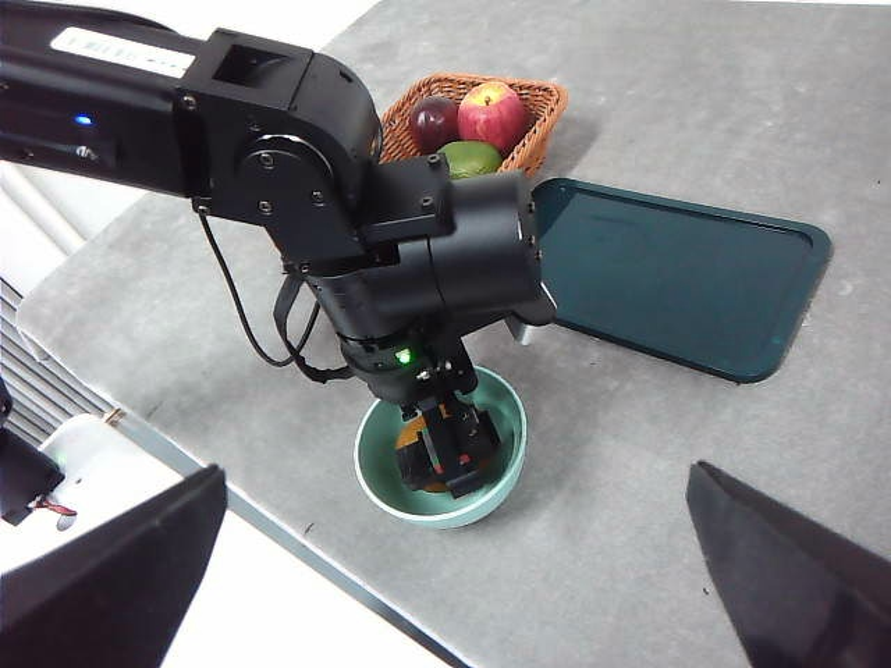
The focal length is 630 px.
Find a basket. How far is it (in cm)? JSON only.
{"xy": [546, 98], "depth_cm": 63.4}
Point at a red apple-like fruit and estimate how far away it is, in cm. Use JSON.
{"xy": [493, 117], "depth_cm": 61.3}
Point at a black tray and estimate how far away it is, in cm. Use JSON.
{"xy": [703, 288], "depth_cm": 50.4}
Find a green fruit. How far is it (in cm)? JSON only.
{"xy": [471, 159], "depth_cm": 59.8}
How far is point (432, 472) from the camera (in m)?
0.389
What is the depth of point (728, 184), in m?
0.574
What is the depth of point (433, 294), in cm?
29.5
